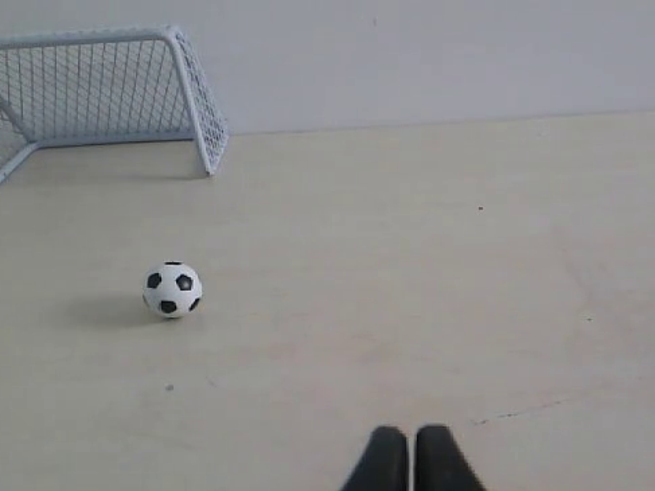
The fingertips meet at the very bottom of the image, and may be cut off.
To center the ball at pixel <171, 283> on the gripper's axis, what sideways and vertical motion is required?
Left: 5.9 inches and down: 2.6 inches.
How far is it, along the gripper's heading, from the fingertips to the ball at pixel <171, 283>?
11.4 inches.
